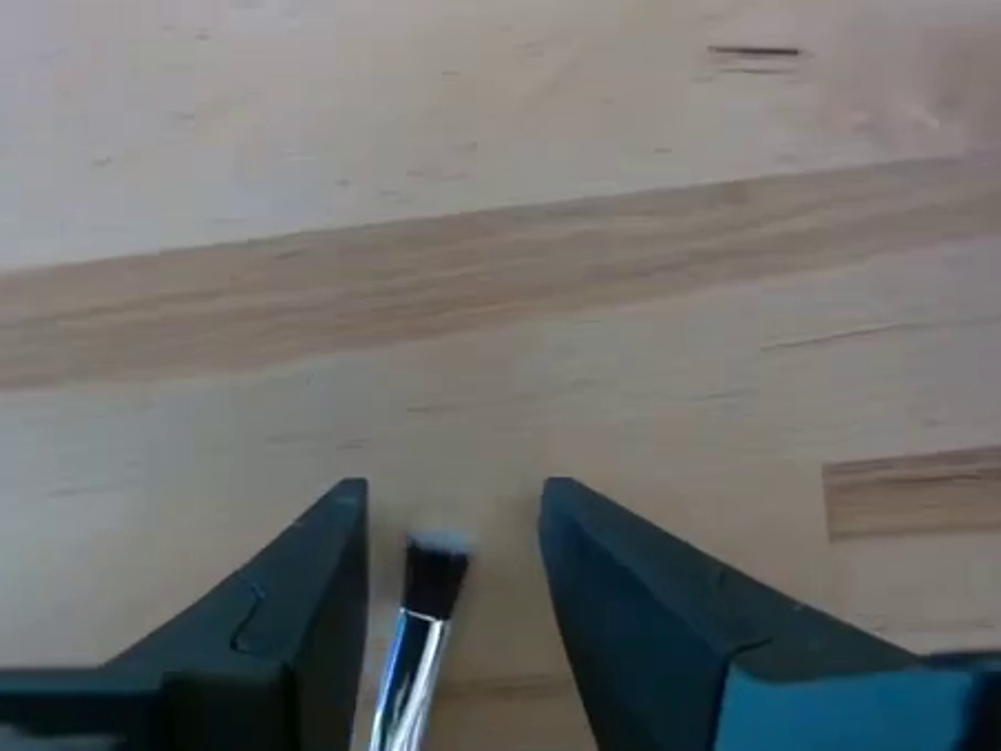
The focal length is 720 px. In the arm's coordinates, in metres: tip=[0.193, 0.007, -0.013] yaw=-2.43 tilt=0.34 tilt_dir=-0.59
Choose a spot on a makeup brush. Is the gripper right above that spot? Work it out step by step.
Makeup brush: pixel (418, 630)
Going straight down, the gripper lands at: (472, 508)
Offset right in the image ≈ -0.009 m
Offset up in the image ≈ -0.019 m
Image right, in the arm's axes = (cos(yaw), sin(yaw)) = (cos(-2.43), sin(-2.43)) = (-0.757, -0.653)
Image up, in the arm's axes = (-sin(yaw), cos(yaw)) = (0.653, -0.757)
Move = offset right × image right + offset up × image up = -0.009 × (-0.757, -0.653) + (-0.019) × (0.653, -0.757) = (-0.006, 0.020) m
Goal = tip + move = (0.193, 0.007) + (-0.006, 0.020) = (0.187, 0.027) m
Length of the move = √((-0.006)² + 0.020²) = 0.021 m
Lined up (within 0.02 m)? 0.021 ≥ 0.02, so no
